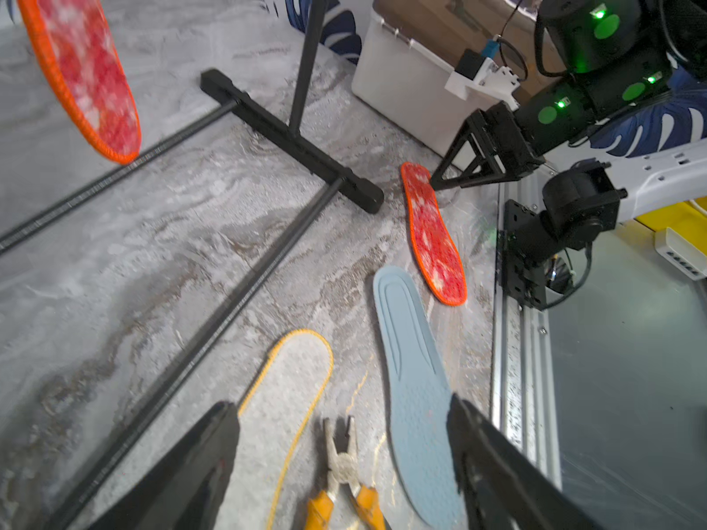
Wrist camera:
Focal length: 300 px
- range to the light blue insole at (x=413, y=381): 0.33 metres
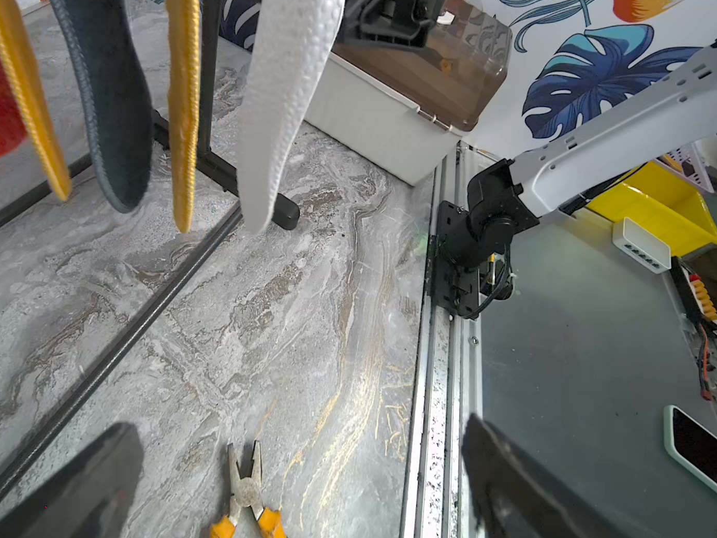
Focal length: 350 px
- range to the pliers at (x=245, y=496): 0.30 metres
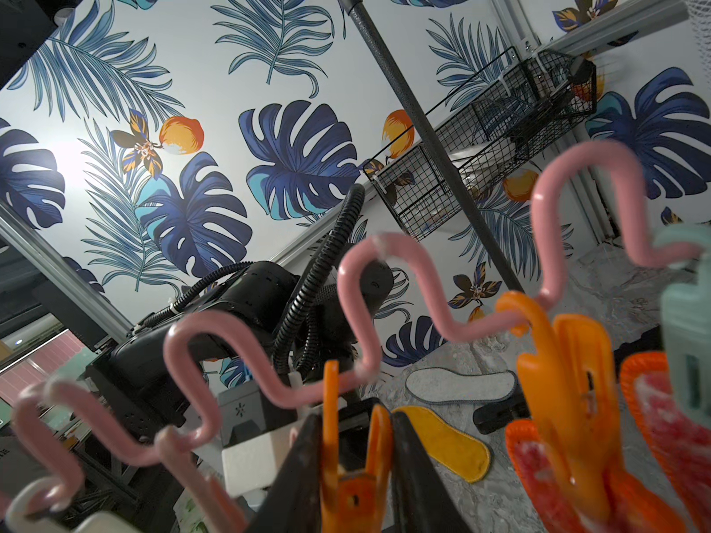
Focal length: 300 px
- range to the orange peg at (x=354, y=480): 0.08 metres
